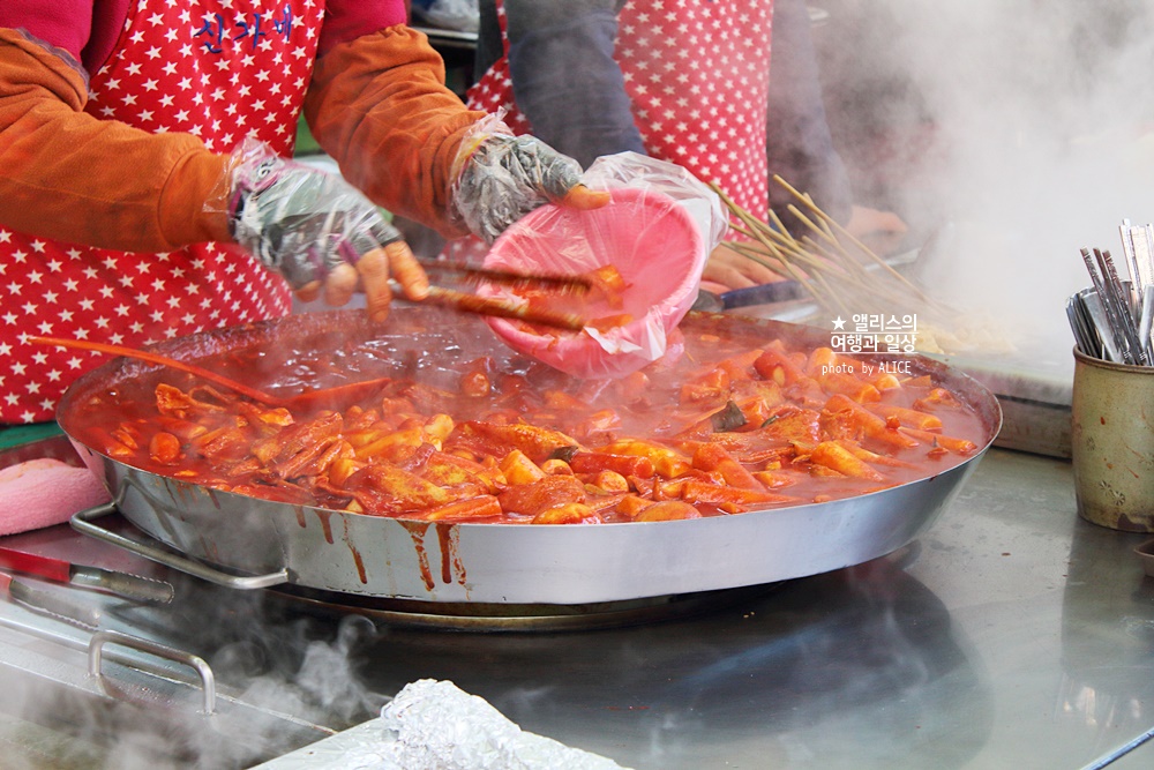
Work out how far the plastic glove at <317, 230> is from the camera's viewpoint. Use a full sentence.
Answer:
Along the camera's viewing axis, the plastic glove at <317, 230> is 1.24 m out.
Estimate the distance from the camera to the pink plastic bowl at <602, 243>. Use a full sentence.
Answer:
From the lens, the pink plastic bowl at <602, 243> is about 1.51 m away.
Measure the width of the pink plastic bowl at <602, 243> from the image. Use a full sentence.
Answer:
The real-world width of the pink plastic bowl at <602, 243> is close to 0.16 m.
